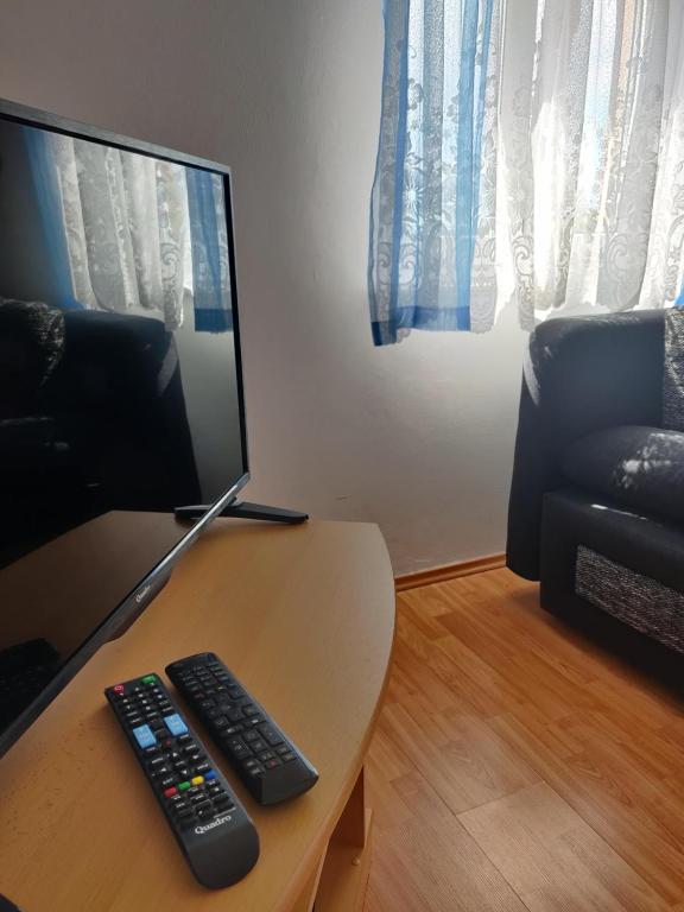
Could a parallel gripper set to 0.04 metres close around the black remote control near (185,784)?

nope

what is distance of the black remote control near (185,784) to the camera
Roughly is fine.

Relative to the camera, the black remote control near (185,784) sits at a depth of 84 centimetres.

